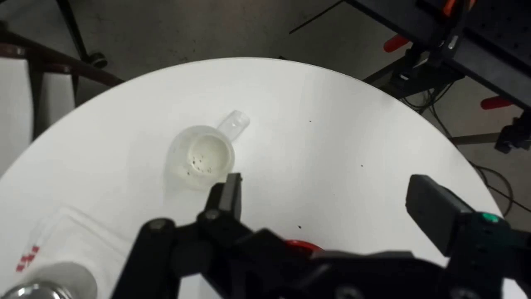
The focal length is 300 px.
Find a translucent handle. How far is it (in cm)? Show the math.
Location: (235, 123)
Endpoints: (224, 134), (244, 114)
Size in the image = sqrt((244 - 224)^2 + (134 - 114)^2) = 28 px
Actual size ≈ 4.3 cm
Depth = focal length * actual size / size in the image = 300 * 4.3 / 28 = 46.1 cm
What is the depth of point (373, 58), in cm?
129.7
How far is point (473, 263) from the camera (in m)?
0.085
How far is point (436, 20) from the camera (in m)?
0.417
